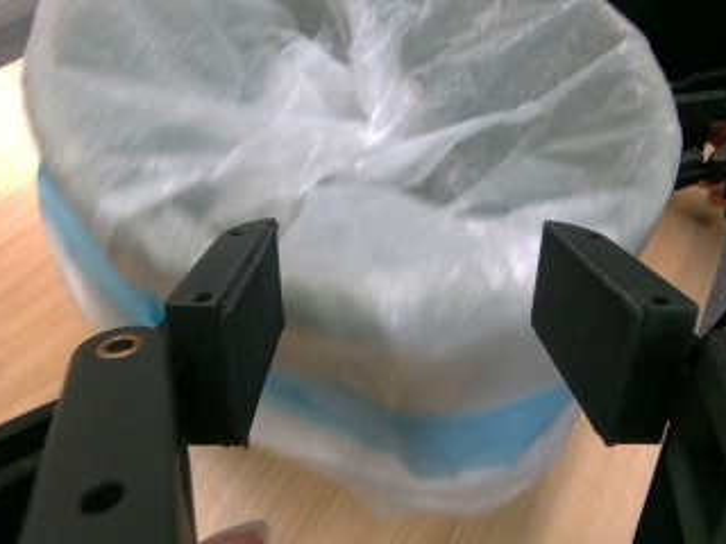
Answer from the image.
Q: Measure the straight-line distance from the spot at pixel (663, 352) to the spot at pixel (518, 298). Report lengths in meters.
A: Around 0.067 meters, point to point.
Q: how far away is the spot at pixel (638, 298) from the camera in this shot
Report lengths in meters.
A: Looks like 0.076 meters.
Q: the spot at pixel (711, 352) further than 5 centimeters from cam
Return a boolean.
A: True
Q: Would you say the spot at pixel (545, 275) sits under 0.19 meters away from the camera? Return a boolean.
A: True
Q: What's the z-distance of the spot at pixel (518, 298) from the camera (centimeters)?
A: Its depth is about 14.1 centimeters.
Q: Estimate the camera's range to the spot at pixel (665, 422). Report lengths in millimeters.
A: Maybe 78 millimeters.
